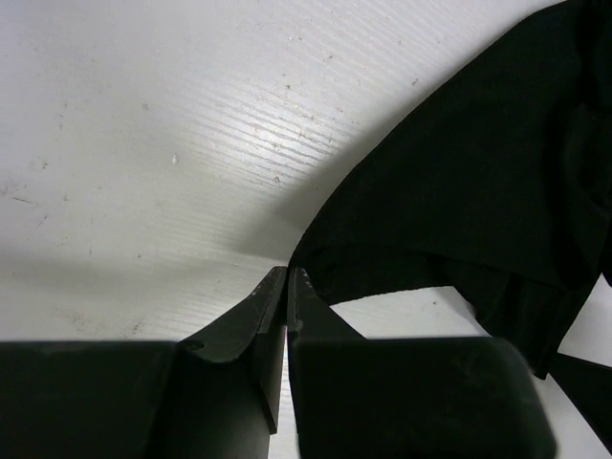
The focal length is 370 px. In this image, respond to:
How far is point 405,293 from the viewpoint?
0.233 m

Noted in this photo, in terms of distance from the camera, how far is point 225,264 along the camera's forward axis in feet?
0.600

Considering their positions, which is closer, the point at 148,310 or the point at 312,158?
the point at 148,310

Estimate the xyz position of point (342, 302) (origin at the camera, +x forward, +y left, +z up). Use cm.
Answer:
(20.8, -2.4, -3.8)

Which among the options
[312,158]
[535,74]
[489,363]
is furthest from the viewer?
[535,74]

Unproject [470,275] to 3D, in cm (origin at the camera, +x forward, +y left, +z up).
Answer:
(24.3, -11.2, -2.7)

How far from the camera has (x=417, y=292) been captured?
9.33 inches

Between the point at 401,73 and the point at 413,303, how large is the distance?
138mm

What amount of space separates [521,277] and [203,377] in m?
0.277

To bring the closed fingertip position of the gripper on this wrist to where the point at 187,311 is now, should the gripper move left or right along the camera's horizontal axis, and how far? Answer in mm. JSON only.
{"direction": "left", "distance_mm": 49}

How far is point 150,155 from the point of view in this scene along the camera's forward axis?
16.2 centimetres

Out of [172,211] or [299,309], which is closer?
[299,309]

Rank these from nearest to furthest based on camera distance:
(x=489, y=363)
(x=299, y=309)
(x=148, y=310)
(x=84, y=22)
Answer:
(x=489, y=363) < (x=299, y=309) < (x=84, y=22) < (x=148, y=310)

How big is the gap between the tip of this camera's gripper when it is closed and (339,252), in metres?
0.054

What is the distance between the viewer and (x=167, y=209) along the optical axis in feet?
0.552

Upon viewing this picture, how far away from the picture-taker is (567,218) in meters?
0.256

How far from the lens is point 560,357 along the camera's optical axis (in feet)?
0.930

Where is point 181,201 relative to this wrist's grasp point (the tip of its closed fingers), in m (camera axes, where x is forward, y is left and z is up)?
(0.020, 0.049, 0.032)

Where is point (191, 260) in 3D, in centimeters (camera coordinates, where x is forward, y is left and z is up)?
(17.6, 5.1, -1.2)

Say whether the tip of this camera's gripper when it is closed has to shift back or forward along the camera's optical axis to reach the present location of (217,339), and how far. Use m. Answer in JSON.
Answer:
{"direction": "back", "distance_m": 0.073}

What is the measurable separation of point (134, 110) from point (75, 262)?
0.226ft

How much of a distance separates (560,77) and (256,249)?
0.227 metres

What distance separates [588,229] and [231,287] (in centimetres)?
25.1

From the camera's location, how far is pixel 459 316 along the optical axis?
25.6 centimetres

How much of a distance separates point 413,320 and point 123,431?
0.232m

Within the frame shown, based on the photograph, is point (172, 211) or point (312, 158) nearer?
point (172, 211)

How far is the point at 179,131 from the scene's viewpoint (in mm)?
165
